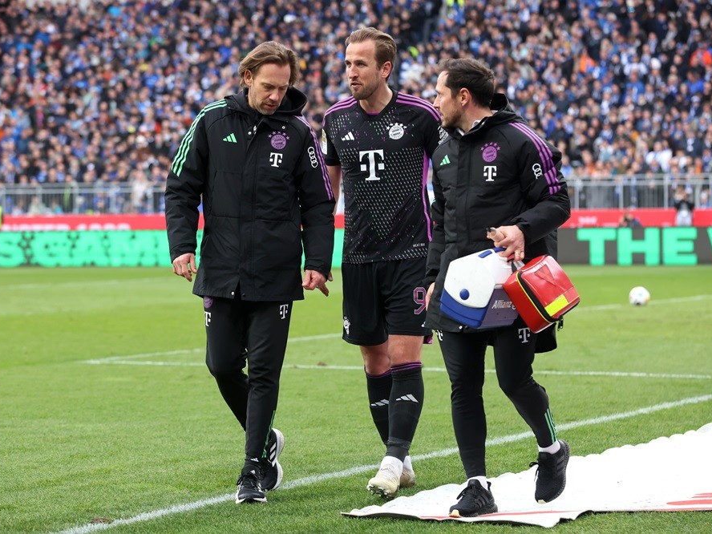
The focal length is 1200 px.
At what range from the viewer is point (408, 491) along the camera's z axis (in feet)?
19.3

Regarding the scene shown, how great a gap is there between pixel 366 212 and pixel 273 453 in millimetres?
1328

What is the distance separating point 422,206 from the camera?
633cm

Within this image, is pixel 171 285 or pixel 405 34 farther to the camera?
pixel 405 34

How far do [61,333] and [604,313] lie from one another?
7.12 meters

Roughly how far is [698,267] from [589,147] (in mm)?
5773

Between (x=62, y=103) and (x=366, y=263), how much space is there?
1275 inches

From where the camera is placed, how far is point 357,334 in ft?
20.5

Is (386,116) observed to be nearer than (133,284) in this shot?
Yes

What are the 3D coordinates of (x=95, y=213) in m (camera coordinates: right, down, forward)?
(-6.85, -1.40, 31.55)

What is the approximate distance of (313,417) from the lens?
26.8ft

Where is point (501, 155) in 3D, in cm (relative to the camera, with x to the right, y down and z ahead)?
(64, -49, 526)

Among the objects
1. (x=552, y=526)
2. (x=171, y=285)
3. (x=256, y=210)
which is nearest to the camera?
(x=552, y=526)

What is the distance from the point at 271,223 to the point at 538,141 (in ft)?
4.63

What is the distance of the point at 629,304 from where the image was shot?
57.1 feet

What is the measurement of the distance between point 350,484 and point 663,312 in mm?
10977

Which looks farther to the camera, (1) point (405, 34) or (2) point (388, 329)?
(1) point (405, 34)

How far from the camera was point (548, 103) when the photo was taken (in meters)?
31.3

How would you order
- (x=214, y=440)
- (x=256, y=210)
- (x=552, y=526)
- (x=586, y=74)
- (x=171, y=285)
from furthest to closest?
1. (x=586, y=74)
2. (x=171, y=285)
3. (x=214, y=440)
4. (x=256, y=210)
5. (x=552, y=526)

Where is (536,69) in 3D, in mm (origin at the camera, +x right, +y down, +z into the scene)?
(4936, -5396, 32773)

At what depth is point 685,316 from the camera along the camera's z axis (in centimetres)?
1550

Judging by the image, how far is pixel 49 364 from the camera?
11385 millimetres

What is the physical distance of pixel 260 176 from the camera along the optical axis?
19.3 ft
